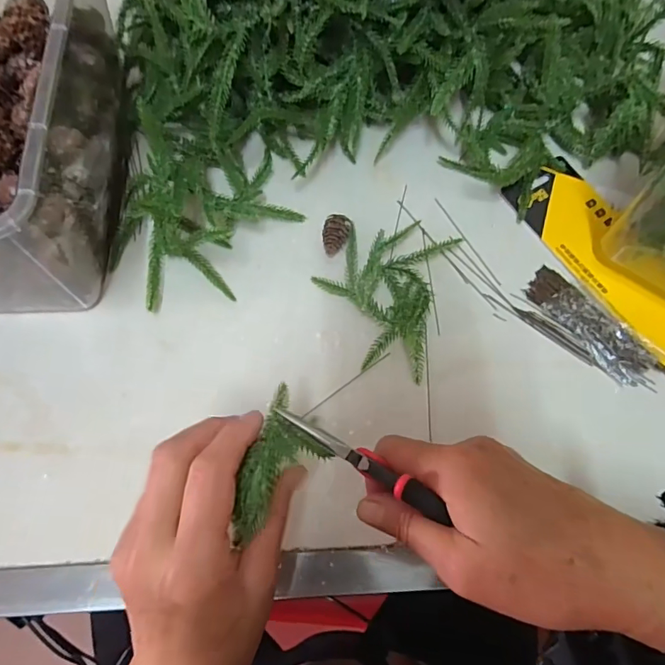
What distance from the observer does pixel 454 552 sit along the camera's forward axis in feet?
0.640

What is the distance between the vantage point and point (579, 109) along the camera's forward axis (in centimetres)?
47.3

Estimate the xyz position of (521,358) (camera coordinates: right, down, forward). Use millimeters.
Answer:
(153, 21, 381)

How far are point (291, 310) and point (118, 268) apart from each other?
0.151 m

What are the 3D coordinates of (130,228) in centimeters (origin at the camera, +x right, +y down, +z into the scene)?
(-17.4, -9.0, 39.7)

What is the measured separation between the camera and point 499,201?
432 millimetres

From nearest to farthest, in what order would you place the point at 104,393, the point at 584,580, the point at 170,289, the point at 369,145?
the point at 584,580 < the point at 104,393 < the point at 170,289 < the point at 369,145

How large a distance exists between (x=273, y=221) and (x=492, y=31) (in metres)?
0.244

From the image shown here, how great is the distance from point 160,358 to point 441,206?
278mm

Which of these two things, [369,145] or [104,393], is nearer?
[104,393]

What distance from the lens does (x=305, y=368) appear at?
1.204 feet

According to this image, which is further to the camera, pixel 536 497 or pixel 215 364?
pixel 215 364

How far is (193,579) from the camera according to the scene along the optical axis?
190 millimetres

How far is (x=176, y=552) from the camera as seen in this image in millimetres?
192

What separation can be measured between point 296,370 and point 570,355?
8.79 inches

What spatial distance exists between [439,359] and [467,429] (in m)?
0.059

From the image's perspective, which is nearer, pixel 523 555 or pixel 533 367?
pixel 523 555

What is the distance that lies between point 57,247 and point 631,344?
0.436 m

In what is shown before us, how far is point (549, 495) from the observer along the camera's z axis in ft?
0.669

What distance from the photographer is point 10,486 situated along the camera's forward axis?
325 mm

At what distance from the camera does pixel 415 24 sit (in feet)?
1.297

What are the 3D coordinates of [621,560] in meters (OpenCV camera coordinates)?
(0.113, 0.089, 0.182)

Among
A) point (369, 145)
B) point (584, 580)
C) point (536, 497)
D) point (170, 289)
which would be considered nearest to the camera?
point (584, 580)
